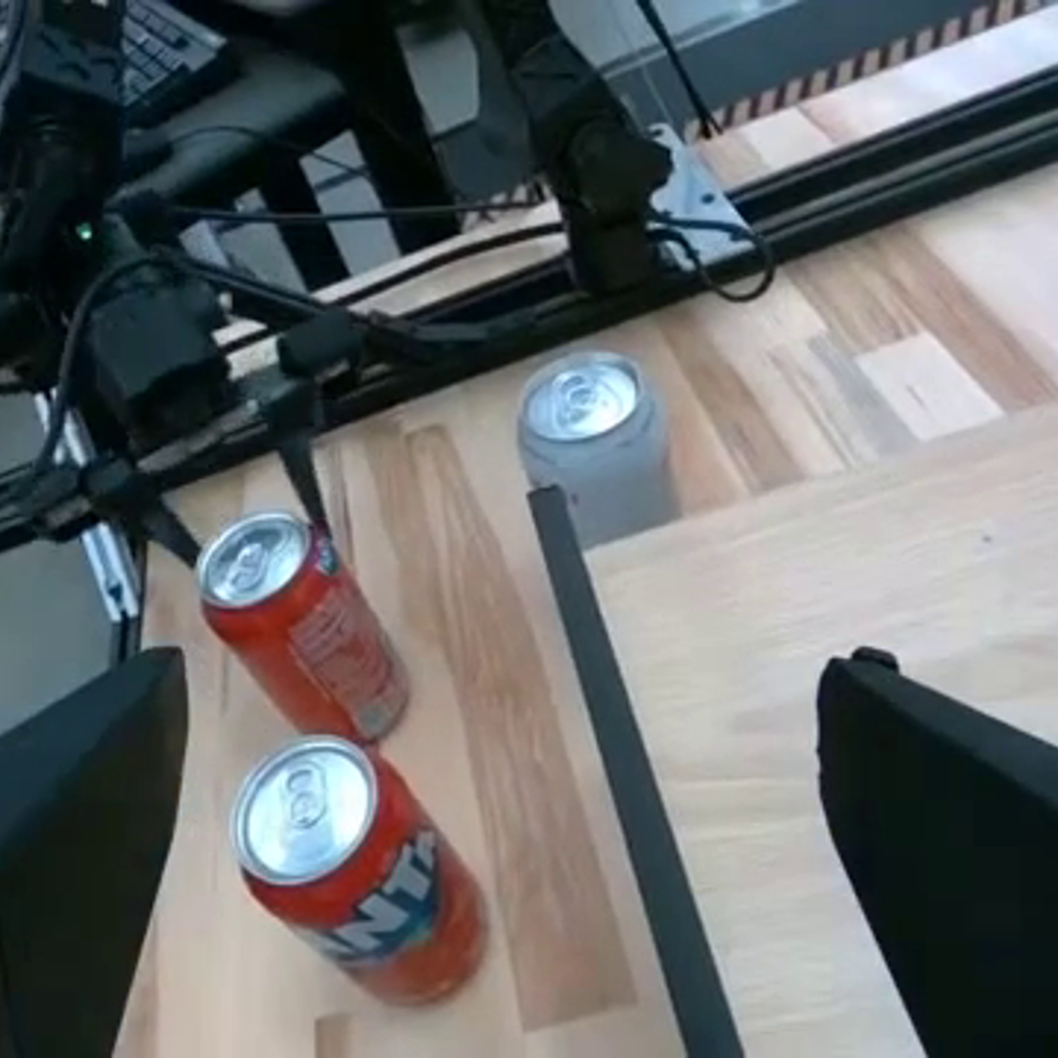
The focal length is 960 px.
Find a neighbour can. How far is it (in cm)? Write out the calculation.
Pixel: (595, 424)
Endpoints: (528, 468), (665, 423)
Apparent span = √((665 - 528)² + (468 - 423)²) = 144 px
Physical span ≈ 6.1 cm
Depth = focal length × physical span / apparent span = 960 × 6.1 / 144 = 40.7 cm
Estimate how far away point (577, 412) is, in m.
0.406
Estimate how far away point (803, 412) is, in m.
0.526
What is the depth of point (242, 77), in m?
0.972
